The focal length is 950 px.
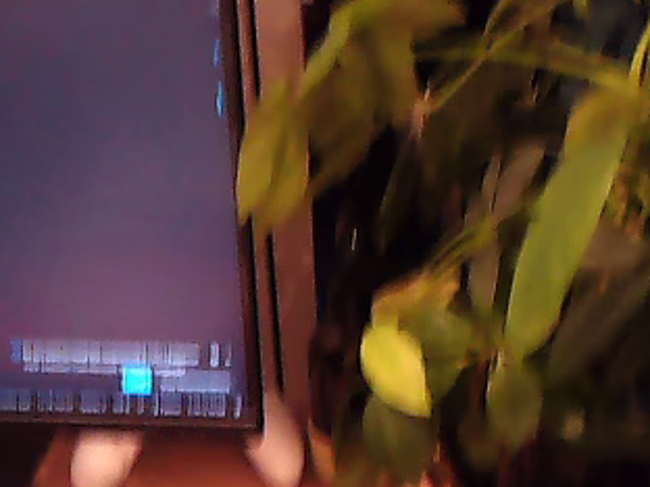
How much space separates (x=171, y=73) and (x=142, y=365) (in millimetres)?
155

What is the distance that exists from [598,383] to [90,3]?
0.302 metres

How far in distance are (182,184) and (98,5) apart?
0.086m

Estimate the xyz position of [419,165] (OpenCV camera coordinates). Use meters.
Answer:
(0.054, -0.044, 0.546)

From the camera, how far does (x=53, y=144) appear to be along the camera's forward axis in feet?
1.510

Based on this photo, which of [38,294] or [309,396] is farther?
[309,396]

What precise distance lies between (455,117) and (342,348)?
0.521ft

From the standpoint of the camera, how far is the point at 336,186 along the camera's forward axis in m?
0.572

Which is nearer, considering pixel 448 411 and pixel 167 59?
pixel 167 59

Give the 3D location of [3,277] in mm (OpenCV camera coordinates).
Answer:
(-164, 18, 490)

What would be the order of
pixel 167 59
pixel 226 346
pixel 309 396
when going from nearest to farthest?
pixel 167 59
pixel 226 346
pixel 309 396

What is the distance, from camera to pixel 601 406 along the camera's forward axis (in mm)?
488

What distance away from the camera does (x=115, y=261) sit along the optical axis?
47.9cm

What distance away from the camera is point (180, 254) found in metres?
0.474

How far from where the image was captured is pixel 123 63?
1.454 feet

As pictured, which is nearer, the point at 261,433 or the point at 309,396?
the point at 261,433

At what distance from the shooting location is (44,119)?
456 mm

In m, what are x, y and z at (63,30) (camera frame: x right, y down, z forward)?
(-0.117, -0.095, 0.441)

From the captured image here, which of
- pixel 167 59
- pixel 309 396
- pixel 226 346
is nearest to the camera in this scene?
pixel 167 59

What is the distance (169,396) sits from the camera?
50.5 centimetres

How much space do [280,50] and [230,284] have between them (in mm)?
116

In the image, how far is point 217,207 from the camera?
1.517 ft

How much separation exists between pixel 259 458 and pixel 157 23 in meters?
0.318
